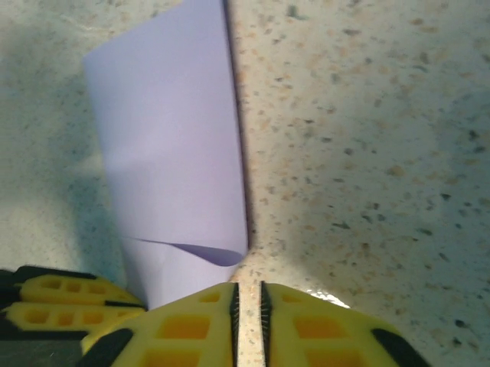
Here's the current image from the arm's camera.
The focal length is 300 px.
[request] does the gripper's pointing line pass within 18 mm of the paper located at x=172, y=146
[reply] No
[request] Would moving the gripper 30 mm in its pointing direction leave it still before the paper located at x=172, y=146?
[reply] Yes
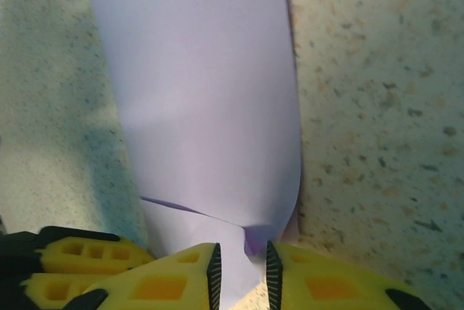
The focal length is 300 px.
[request] Would moving the gripper 80 mm in its pointing direction leave it still before the sheet located at x=208, y=96?
[reply] No
